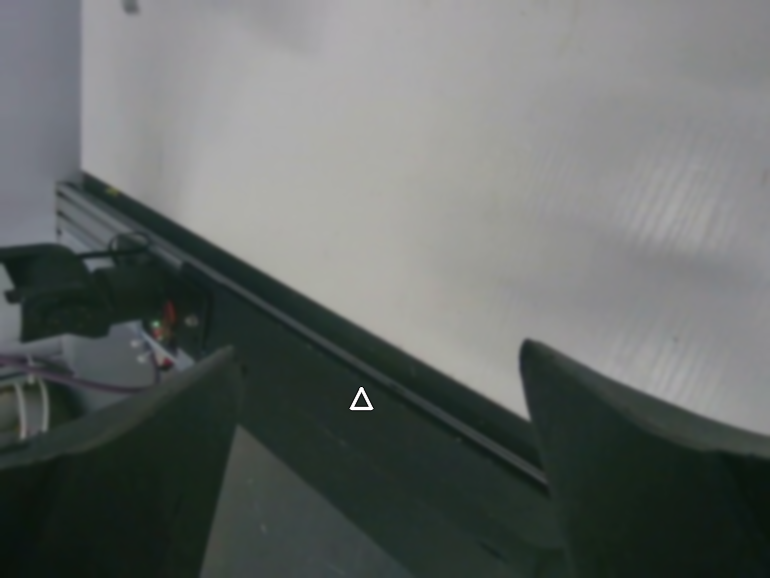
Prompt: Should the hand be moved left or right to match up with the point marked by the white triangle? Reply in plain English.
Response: Left, no doubt.

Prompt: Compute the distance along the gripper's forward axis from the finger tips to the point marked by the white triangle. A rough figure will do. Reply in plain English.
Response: 0.09 m.

